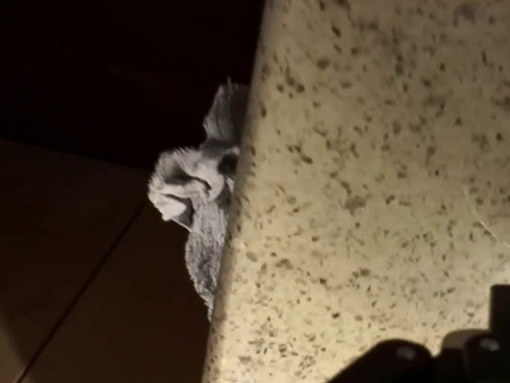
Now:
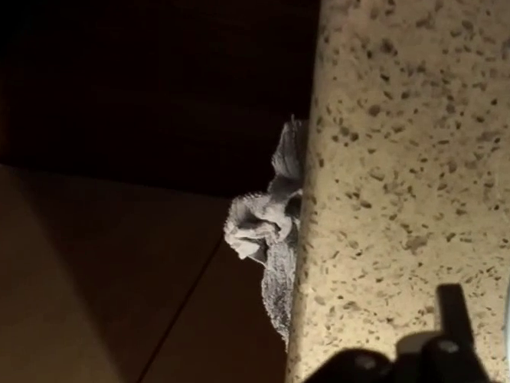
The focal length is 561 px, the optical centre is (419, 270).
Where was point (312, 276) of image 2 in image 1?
[245, 231]
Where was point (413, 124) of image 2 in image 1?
[361, 81]
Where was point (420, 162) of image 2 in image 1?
[365, 121]
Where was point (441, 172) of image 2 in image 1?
[385, 133]
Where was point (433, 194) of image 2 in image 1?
[376, 155]
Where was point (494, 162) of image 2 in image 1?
[438, 128]
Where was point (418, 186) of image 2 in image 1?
[361, 145]
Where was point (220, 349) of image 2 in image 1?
[131, 325]
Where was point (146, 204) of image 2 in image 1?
[55, 170]
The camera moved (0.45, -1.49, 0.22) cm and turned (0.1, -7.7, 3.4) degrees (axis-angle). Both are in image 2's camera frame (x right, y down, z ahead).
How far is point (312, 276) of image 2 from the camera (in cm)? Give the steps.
Same point in image 1: (245, 231)
Lens distortion: small
Corrected for the turn = (245, 231) rotated by (-0.1, 7.7, -3.4) degrees = (323, 241)
Shift in y = 241 - 276 = -35 px
Pixels from centre = 241 - 270 = -29 px
Depth = (focal length * move down - pixels from centre * move ahead) / shift = (561 * (-1.49) - (-29) * 0.22) / (-35) = (-835.89 - (-6.38)) / (-35) = -829.51 / (-35) = 23.7 cm
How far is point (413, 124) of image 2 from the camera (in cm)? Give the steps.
Same point in image 1: (361, 81)
Lens distortion: small
Corrected for the turn = (361, 81) rotated by (-0.1, 7.7, -3.4) degrees = (426, 85)
Shift in y = 85 - 124 = -39 px
Pixels from centre = 85 - 270 = -185 px
Depth = (focal length * move down - pixels from centre * move ahead) / shift = (561 * (-1.49) - (-185) * 0.22) / (-39) = (-835.89 - (-40.7)) / (-39) = -795.19 / (-39) = 20.4 cm
